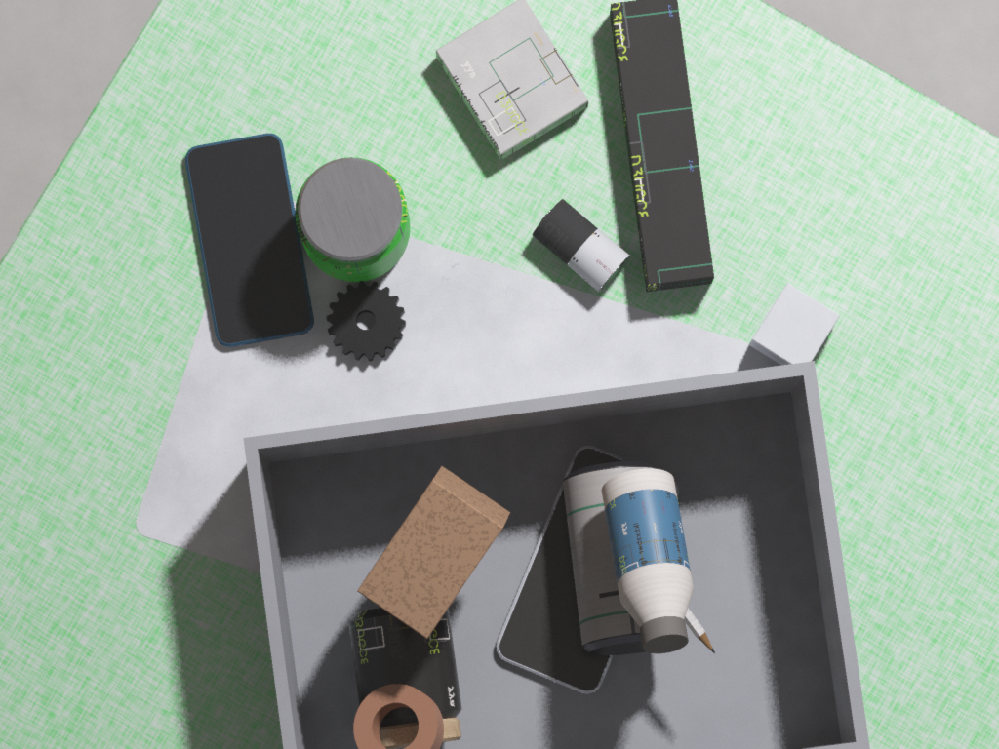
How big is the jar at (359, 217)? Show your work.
True size ≈ 7.4 cm
Opposite edges: (300, 234), (406, 204)
Size in the image = √((406 − 300)² + (234 − 204)²) = 110 px
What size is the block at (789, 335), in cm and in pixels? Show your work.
True size ≈ 4.9 cm
Opposite edges: (774, 361), (813, 299)
Size in the image = √((813 − 774)² + (361 − 299)²) = 73 px
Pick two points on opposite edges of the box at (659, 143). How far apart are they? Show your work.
True size ≈ 4.6 cm
Opposite edges: (628, 147), (695, 139)
Size in the image = √((695 − 628)² + (147 − 139)²) = 67 px
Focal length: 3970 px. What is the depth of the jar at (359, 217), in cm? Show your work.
Depth = focal length × true size / size in the image = 3970 × 7.4 / 110 = 267.1 cm
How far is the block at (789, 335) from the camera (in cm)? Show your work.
Depth = focal length × true size / size in the image = 3970 × 4.9 / 73 = 266.5 cm
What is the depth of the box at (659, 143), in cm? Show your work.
Depth = focal length × true size / size in the image = 3970 × 4.6 / 67 = 272.6 cm
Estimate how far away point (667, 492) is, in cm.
260.5
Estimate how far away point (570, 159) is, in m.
2.752
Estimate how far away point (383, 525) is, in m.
2.724
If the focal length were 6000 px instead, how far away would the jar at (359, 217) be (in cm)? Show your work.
Depth = focal length × true size / size in the image = 6000 × 7.4 / 110 = 403.6 cm
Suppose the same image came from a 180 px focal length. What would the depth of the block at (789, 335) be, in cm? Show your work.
Depth = focal length × true size / size in the image = 180 × 4.9 / 73 = 12.1 cm
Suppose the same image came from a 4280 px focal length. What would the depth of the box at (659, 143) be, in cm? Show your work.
Depth = focal length × true size / size in the image = 4280 × 4.6 / 67 = 293.9 cm
